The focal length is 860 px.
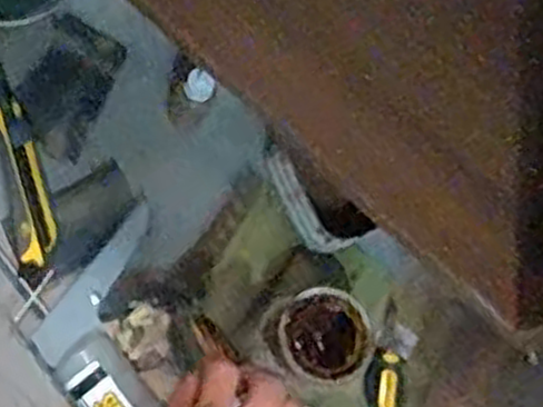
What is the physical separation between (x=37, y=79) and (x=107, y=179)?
0.363 feet

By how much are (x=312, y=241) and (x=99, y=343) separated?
0.194 m

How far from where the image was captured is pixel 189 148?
2.498 feet

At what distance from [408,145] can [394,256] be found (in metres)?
0.099

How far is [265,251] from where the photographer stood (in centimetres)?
75.7

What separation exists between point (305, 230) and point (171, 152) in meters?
0.135

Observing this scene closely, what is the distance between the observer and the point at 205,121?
2.504 feet

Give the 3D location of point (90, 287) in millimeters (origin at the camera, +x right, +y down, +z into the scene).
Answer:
(-144, 67, 685)

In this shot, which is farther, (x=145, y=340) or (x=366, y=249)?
(x=366, y=249)

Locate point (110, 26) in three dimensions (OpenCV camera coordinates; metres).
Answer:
(-0.144, -0.160, 0.758)

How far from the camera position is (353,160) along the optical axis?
0.733m

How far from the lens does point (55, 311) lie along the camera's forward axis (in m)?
0.674

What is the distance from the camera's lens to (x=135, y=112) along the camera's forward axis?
2.493 ft

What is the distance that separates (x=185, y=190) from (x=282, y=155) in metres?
0.089

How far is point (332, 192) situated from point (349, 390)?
0.552ft

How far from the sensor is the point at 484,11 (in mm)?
661

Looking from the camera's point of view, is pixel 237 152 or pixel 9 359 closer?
pixel 9 359

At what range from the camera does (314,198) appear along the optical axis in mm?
740

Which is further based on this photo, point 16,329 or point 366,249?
point 366,249

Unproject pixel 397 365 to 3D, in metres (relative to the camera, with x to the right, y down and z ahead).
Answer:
(0.102, 0.132, 0.747)

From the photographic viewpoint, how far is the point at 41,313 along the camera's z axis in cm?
68.0
